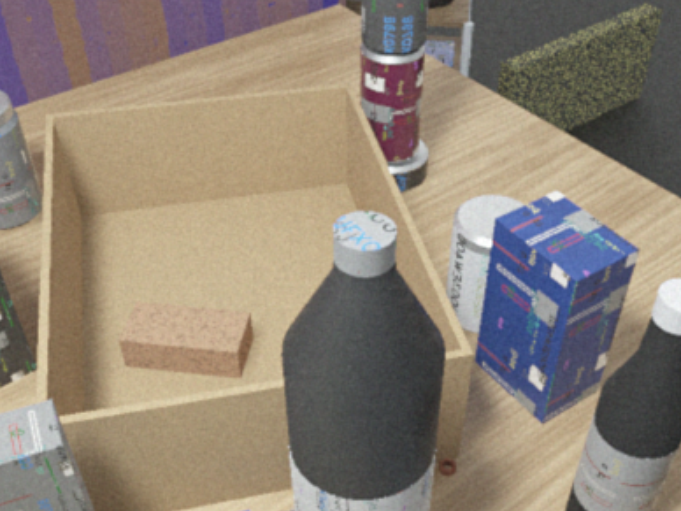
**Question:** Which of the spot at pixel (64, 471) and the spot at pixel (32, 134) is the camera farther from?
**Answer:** The spot at pixel (32, 134).

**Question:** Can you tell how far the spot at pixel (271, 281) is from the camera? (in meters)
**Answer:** 0.850 m.

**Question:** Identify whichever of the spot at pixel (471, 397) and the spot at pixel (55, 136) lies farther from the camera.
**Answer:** The spot at pixel (55, 136).

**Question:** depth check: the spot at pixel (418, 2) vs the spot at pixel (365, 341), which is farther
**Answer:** The spot at pixel (418, 2).

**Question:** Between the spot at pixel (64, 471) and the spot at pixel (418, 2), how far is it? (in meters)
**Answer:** 0.556 m.

